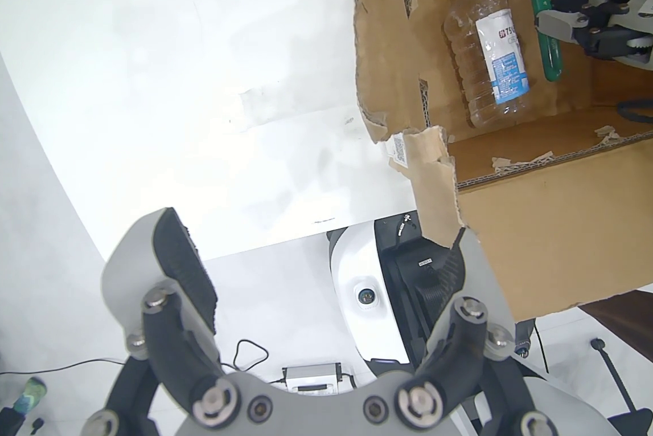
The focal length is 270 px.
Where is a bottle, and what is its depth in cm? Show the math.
Location: (479, 23)
Edges: (452, 50), (514, 31)
Apparent span = √((514 - 452)² + (50 - 31)²) = 65 px
Real span ≈ 6.6 cm
Distance from the camera = focal length × real span / apparent span = 270 × 6.6 / 65 = 27.4 cm
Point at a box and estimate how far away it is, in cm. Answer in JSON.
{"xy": [584, 214], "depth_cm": 21.8}
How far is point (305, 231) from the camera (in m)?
0.421
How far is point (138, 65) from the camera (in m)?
0.333
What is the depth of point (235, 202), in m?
0.402
